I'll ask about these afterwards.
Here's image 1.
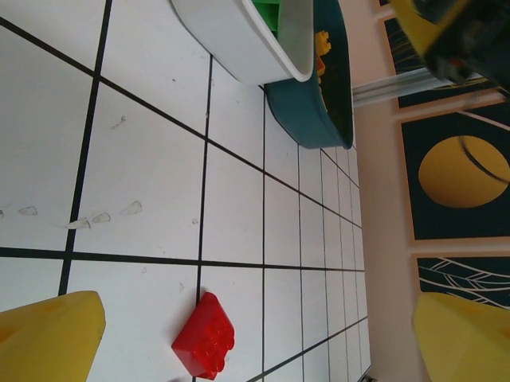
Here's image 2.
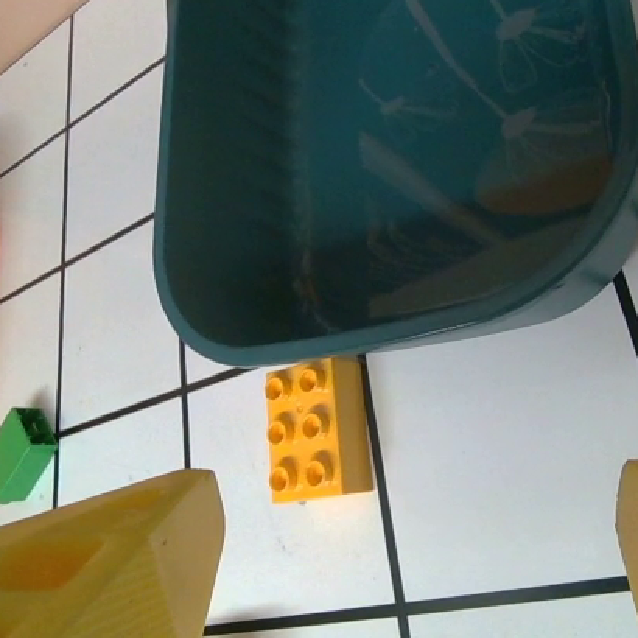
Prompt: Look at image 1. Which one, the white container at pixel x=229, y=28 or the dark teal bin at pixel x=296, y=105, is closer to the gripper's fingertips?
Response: white container

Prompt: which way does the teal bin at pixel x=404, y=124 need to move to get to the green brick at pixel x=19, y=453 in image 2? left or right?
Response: left

